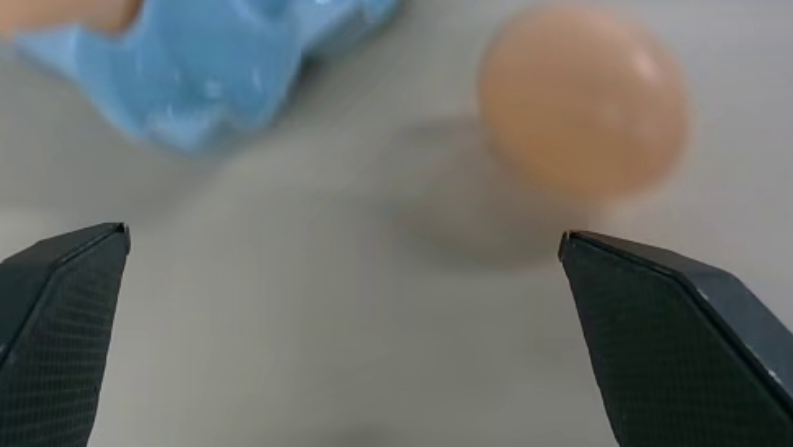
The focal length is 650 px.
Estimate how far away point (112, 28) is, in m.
0.17
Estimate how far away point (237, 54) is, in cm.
17.5
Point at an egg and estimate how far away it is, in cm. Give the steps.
Pixel: (582, 92)
Edges: (484, 57), (684, 146)
Apparent size = √((684 - 484)² + (146 - 57)²) = 219 px
Real size ≈ 4.9 cm
Distance = focal length · real size / apparent size = 650 · 4.9 / 219 = 14.5 cm
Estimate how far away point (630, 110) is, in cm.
13.3
